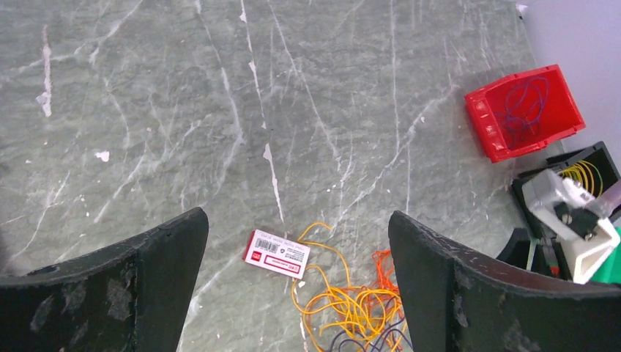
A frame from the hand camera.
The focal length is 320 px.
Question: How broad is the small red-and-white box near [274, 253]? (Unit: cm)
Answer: around 3.6 cm

